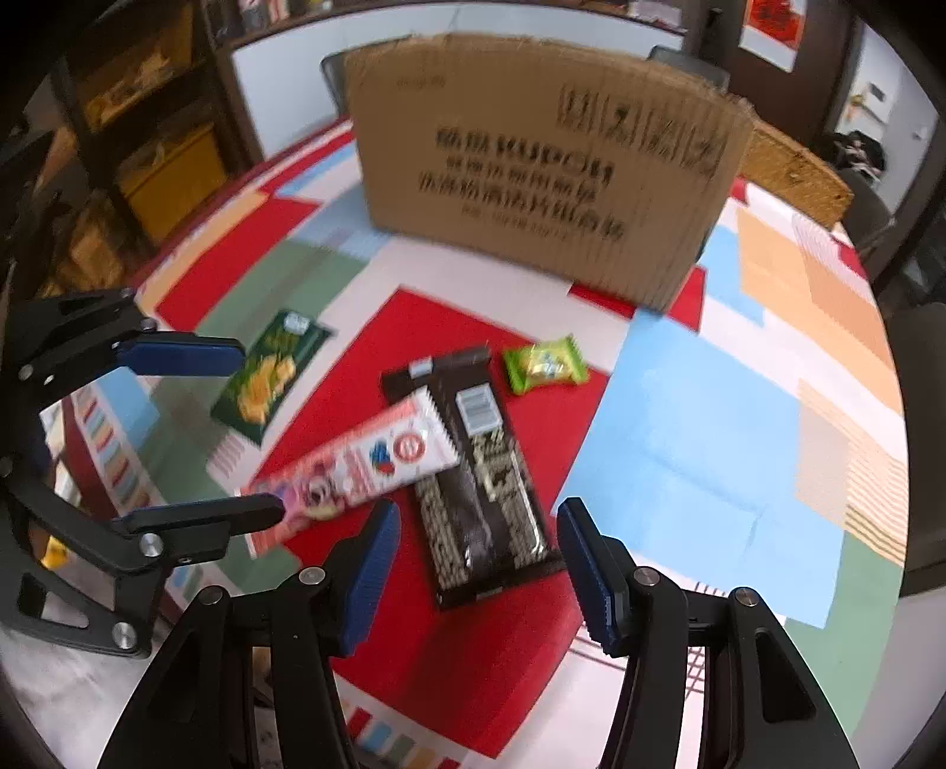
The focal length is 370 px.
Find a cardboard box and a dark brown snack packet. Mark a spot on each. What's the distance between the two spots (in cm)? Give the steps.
Cardboard box: pixel (592, 167), depth: about 15.2 cm
Dark brown snack packet: pixel (480, 513), depth: about 15.5 cm
Gap across the image: about 18.0 cm
Depth gap = 15.5 - 15.2 = 0.3 cm
Distance = sqrt(gap across the image^2 + depth gap^2) = sqrt(18.0^2 + 0.3^2) = 18.0 cm
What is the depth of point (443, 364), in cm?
19.4
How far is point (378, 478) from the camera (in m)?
0.161
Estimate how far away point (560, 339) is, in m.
0.215
